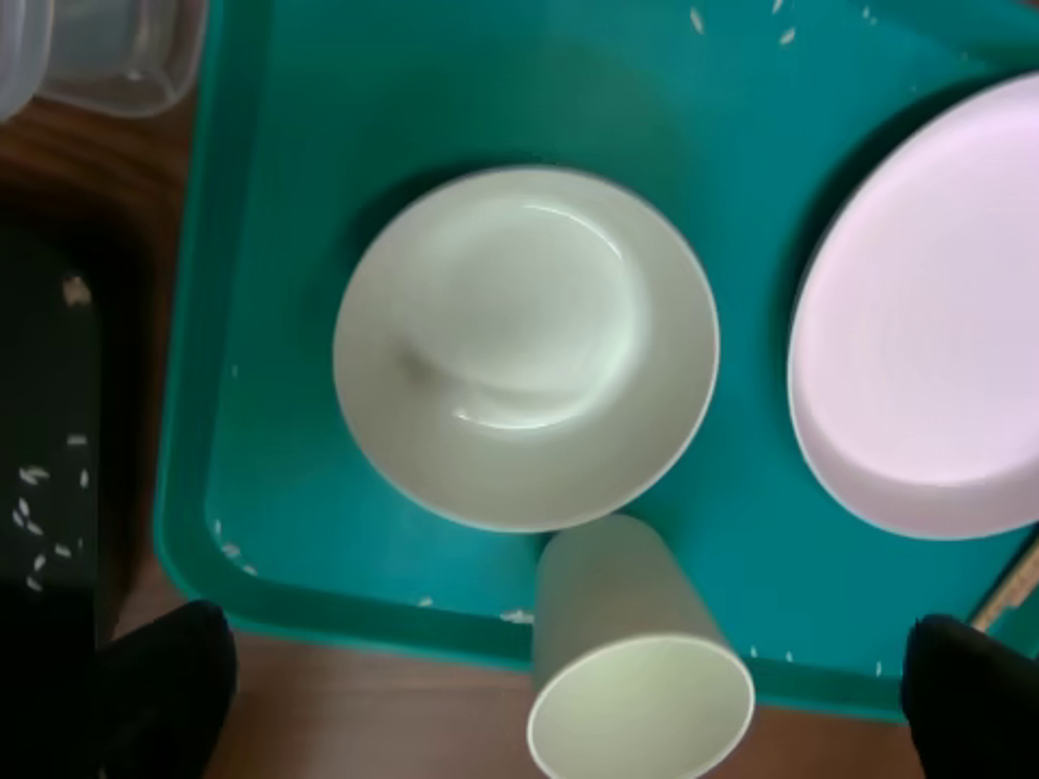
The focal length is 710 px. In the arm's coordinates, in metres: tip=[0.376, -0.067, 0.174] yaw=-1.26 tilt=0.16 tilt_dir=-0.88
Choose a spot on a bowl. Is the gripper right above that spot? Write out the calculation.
Bowl: pixel (524, 345)
Where the gripper would land: (499, 300)
Error right in the picture ≈ 0.008 m
Error up in the picture ≈ -0.017 m
Picture right, in the arm's axes = (cos(yaw), sin(yaw)) = (cos(-1.26), sin(-1.26)) = (0.306, -0.952)
Picture up, in the arm's axes = (-sin(yaw), cos(yaw)) = (0.952, 0.306)
Move = error right × picture right + error up × picture up = 0.008 × (0.306, -0.952) + (-0.017) × (0.952, 0.306) = (-0.014, -0.013) m
New position = tip + move = (0.376, -0.067) + (-0.014, -0.013) = (0.362, -0.080) m
Length of the move = √((-0.014)² + (-0.013)²) = 0.019 m
Lined up (within 0.02 m)? 0.019 < 0.02, so yes
